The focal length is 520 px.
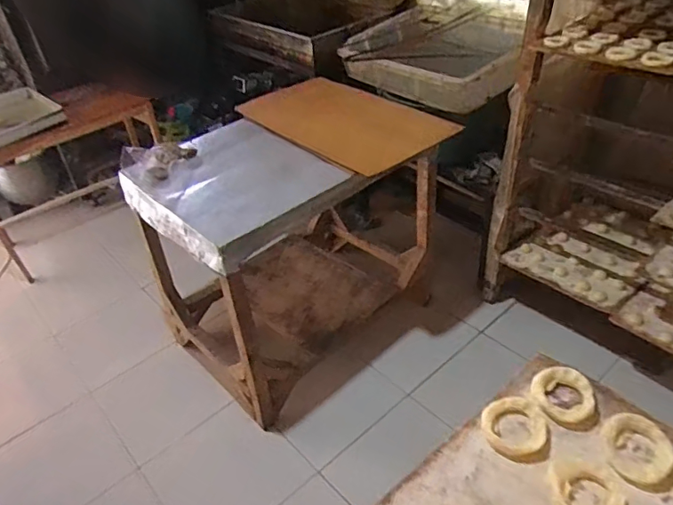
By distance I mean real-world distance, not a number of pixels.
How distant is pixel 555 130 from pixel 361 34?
91.0 cm

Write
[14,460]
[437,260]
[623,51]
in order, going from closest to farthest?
[623,51] < [14,460] < [437,260]

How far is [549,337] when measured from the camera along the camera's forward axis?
1.921 meters

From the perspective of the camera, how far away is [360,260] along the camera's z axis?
207.5 cm

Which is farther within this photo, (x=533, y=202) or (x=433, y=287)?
(x=433, y=287)

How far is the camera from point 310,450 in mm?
1643

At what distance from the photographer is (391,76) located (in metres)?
2.021

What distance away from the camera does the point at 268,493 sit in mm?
1539

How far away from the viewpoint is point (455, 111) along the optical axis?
1.703 meters

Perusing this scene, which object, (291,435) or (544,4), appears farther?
(291,435)

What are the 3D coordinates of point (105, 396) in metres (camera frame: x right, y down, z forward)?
(-0.833, 0.520, 1.833)

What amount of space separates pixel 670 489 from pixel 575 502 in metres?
0.094

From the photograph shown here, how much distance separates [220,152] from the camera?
5.576ft

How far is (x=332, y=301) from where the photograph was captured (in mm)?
1929

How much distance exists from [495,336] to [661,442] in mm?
1439

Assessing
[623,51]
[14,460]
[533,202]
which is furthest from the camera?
[533,202]

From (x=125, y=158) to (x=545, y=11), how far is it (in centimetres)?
126.7

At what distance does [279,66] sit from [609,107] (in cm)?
144.9

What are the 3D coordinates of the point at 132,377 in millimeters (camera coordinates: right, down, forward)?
(-756, 464, 1895)

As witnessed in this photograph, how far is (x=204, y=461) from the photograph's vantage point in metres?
1.642

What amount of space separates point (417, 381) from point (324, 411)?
0.342m

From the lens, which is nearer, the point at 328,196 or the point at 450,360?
the point at 328,196

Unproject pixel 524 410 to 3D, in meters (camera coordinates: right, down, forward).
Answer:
(0.207, 0.174, 0.576)
